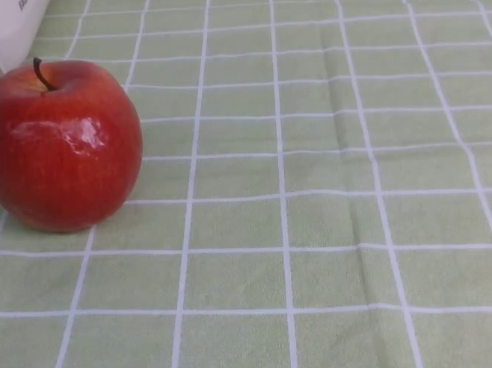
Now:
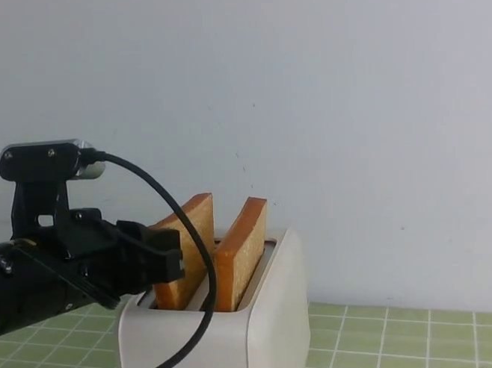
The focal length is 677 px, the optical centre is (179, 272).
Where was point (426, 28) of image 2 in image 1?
out of view
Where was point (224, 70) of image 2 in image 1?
out of view
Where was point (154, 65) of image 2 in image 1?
out of view
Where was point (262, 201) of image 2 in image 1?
out of view
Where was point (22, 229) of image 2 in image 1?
moved
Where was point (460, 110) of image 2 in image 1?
out of view
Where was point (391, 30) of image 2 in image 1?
out of view
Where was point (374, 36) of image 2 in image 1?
out of view
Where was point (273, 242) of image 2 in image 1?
out of view
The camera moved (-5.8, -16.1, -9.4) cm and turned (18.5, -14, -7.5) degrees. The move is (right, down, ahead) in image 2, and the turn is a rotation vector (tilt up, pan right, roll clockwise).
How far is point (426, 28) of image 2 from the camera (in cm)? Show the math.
Same point in image 1: out of view, so can't triangulate
Estimated depth ≈ 71.3 cm
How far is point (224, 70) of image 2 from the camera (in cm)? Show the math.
Same point in image 1: out of view, so can't triangulate
Estimated depth ≈ 80.6 cm
